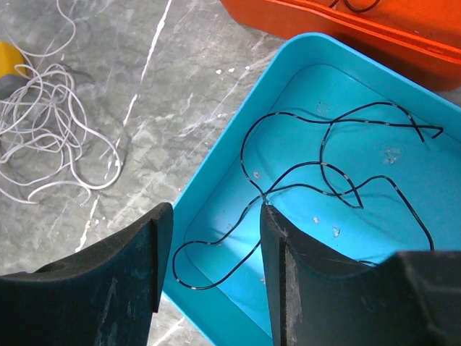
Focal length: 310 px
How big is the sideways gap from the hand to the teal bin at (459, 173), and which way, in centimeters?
14.8 centimeters to the right
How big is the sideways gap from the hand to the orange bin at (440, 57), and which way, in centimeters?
11.1 centimeters to the right
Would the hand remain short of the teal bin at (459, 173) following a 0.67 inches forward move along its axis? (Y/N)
Y
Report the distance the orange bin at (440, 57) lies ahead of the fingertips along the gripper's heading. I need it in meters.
0.062 meters
